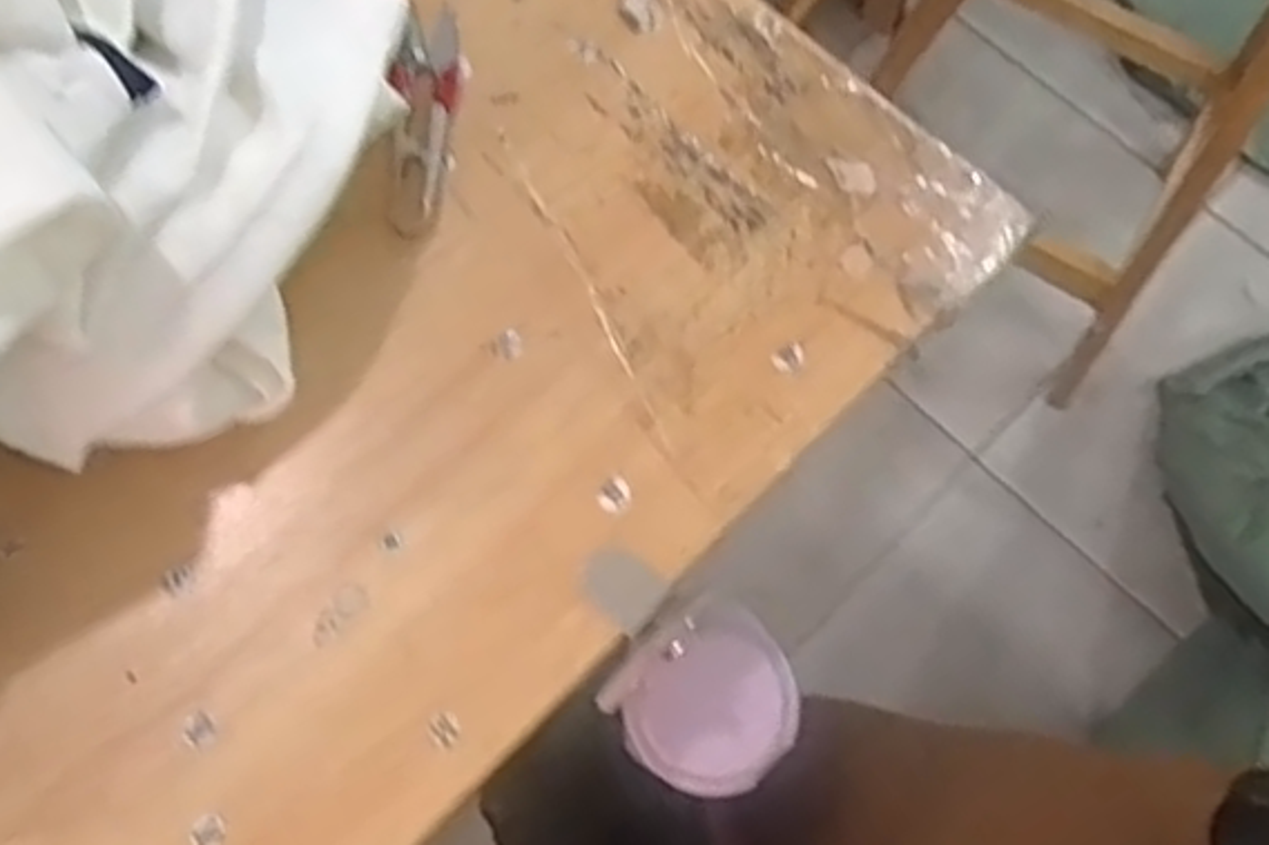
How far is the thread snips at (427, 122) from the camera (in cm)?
48.3
